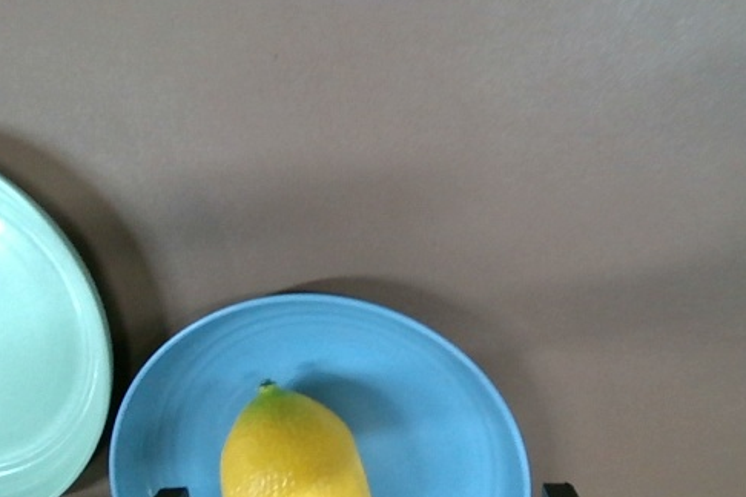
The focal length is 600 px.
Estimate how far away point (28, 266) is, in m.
0.270
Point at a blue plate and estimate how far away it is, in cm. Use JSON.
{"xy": [439, 442], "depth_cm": 28.2}
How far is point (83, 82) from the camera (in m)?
0.261
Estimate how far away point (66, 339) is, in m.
0.274
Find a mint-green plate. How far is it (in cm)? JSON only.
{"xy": [13, 367], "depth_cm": 28.5}
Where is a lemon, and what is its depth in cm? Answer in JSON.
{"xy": [292, 477], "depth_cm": 23.9}
